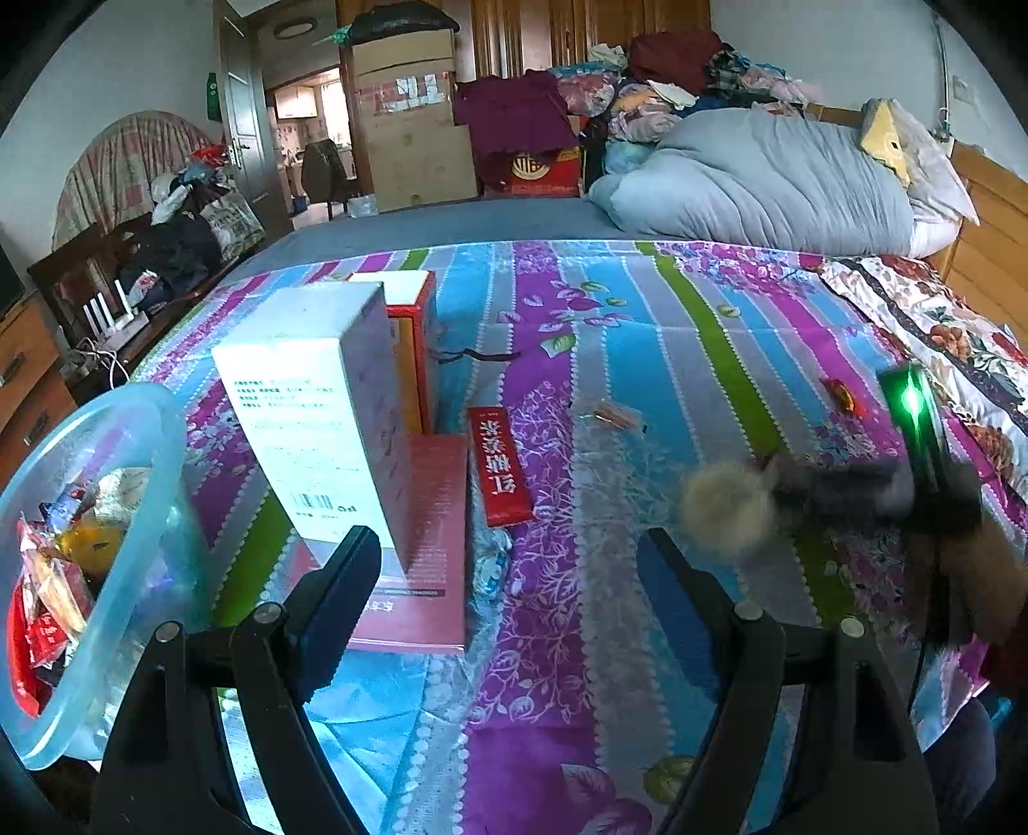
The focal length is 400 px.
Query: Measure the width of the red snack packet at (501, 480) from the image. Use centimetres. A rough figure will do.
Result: 3 centimetres
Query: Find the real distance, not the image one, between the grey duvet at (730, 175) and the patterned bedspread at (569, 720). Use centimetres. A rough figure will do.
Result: 105 centimetres
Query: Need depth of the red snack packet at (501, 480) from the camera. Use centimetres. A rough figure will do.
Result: 30 centimetres
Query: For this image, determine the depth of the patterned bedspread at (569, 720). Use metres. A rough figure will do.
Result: 0.17 metres
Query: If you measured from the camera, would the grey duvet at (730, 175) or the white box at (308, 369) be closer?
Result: the white box
